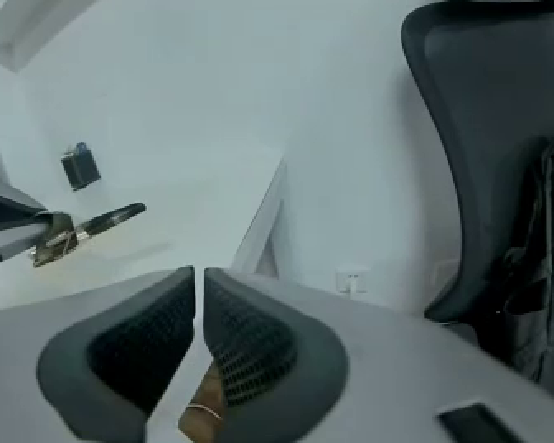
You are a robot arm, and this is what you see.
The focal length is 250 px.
Distance from camera to point column 42, row 155 minus distance to point column 376, row 223: what is it in cm? Answer in JSON.
=> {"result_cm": 12.2}
Distance from camera to point column 241, row 122 minus distance to point column 323, row 2: what is it in cm? Answer in JSON.
=> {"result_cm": 18.3}
Distance from camera to point column 43, row 193 minus distance to point column 307, row 109: what is it in cm? Answer in JSON.
=> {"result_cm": 30.9}
Where along the depth axis is point column 7, row 76, counting from the camera in cm? Answer in JSON.
=> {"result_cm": 56.3}
How much distance lies between point column 42, row 155 and point column 323, row 2, point to point in cm? Answer in JSON.
=> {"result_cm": 132.8}
Tell me the distance between point column 7, row 76 and point column 307, row 109. In cm, please. Answer in JSON.
=> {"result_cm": 134.2}
